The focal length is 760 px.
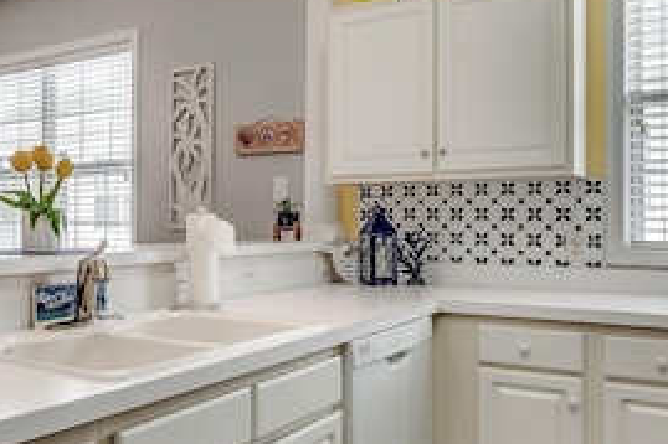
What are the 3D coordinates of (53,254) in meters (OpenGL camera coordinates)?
(-0.80, -0.09, -2.08)

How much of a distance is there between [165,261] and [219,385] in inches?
33.1

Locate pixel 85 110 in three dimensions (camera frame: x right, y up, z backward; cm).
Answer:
(-154, 69, -449)

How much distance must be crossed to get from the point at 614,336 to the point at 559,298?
309 millimetres

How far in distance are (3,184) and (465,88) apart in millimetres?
3460

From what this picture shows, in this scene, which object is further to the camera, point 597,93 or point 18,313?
point 597,93

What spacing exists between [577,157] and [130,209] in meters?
2.48

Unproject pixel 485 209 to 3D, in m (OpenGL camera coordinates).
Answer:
(0.60, 0.06, -3.26)

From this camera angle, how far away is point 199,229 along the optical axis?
7.73 ft

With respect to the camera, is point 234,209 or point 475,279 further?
point 234,209

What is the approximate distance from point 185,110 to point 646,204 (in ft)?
7.33

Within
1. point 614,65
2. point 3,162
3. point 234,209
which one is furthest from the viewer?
point 3,162

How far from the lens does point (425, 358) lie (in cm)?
268

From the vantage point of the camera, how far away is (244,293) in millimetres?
2817

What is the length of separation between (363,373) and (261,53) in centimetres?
203

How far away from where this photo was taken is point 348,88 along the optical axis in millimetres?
3127

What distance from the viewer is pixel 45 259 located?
1.93m

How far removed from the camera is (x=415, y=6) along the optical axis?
2992mm

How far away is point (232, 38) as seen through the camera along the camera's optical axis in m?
3.83

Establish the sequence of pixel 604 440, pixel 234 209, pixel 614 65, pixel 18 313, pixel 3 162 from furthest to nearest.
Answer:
pixel 3 162 > pixel 234 209 > pixel 614 65 > pixel 604 440 > pixel 18 313

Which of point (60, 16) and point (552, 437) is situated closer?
point (552, 437)

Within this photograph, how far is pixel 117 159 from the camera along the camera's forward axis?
4.35 meters

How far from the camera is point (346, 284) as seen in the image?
332 cm
